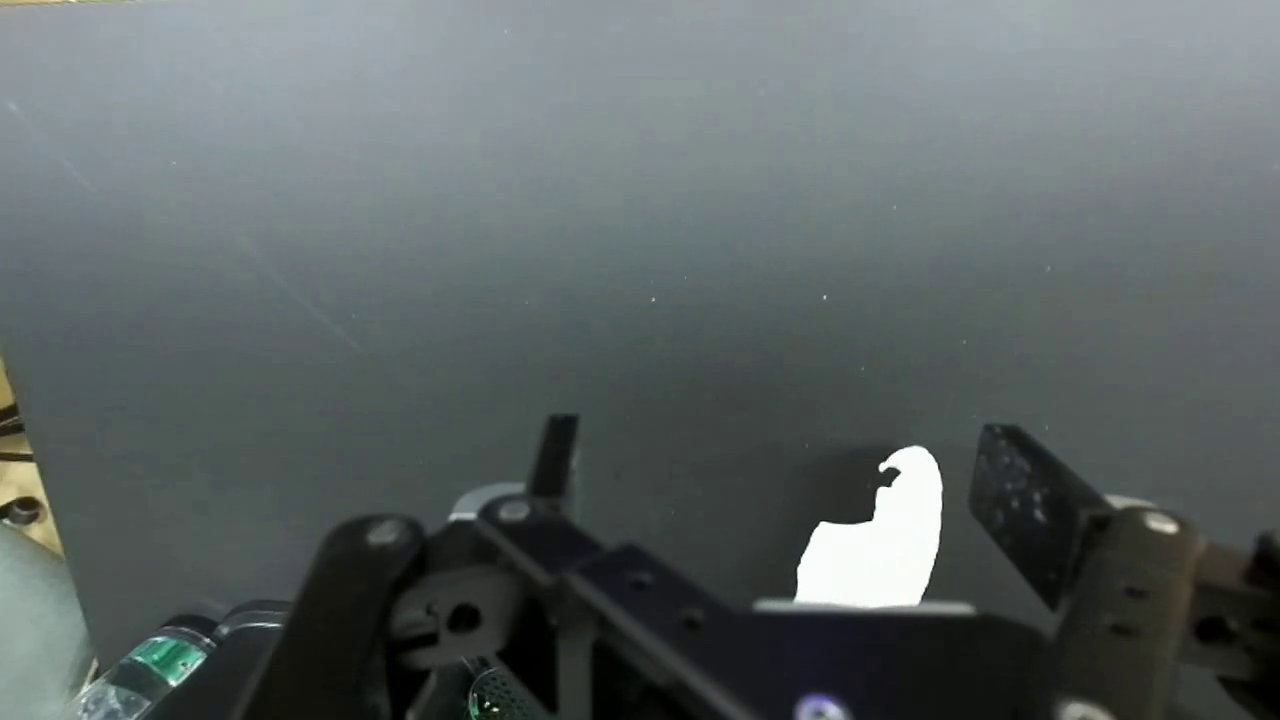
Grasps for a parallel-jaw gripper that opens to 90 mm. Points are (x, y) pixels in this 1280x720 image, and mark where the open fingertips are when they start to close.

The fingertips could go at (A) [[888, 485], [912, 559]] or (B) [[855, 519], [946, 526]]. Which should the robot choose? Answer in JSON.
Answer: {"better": "B", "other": "too_narrow"}

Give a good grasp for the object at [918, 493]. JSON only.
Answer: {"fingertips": [[837, 514], [955, 563]]}

